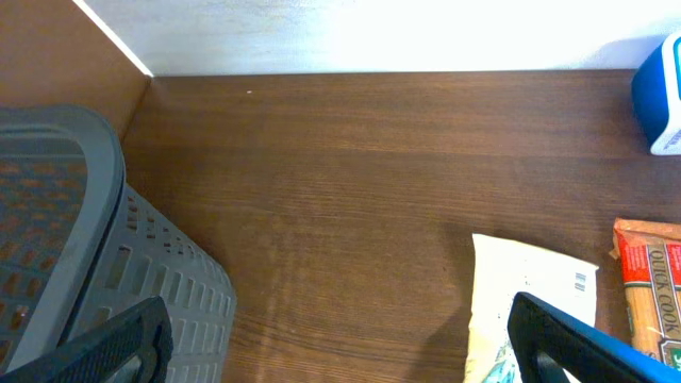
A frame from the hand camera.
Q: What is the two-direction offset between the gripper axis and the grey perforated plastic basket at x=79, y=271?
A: Move the gripper 0.127 meters to the left and 0.036 meters down.
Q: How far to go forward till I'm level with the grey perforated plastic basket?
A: Roughly 0.061 meters.
